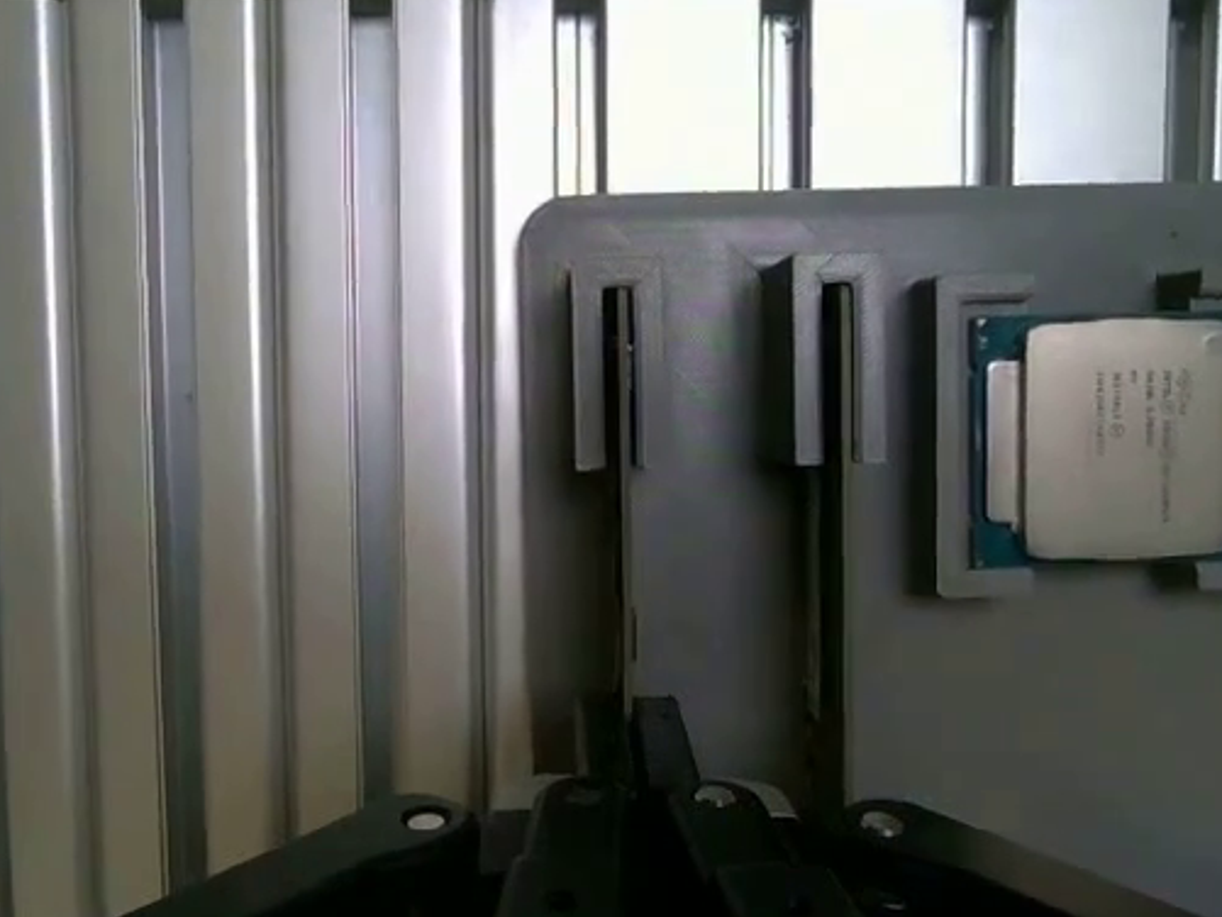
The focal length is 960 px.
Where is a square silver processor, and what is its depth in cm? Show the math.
Location: (1128, 396)
Opposite edges: (1131, 320), (1131, 559)
Apparent size = 559 - 320 = 239 px
Actual size: about 4.2 cm
Depth = focal length * actual size / apparent size = 960 * 4.2 / 239 = 16.9 cm
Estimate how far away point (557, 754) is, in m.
0.187
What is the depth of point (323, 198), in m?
0.186
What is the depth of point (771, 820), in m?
0.106
